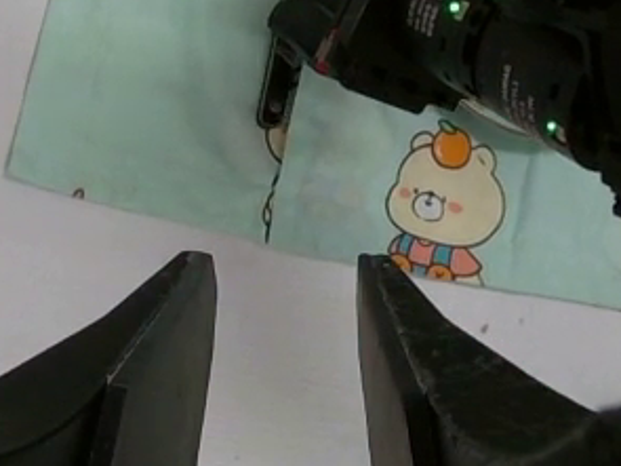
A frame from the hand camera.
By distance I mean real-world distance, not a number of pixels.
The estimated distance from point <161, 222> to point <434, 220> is 15.0 cm.
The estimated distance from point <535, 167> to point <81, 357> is 41.6 cm.
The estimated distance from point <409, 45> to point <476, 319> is 18.8 cm.
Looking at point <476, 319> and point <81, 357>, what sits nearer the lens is point <81, 357>.
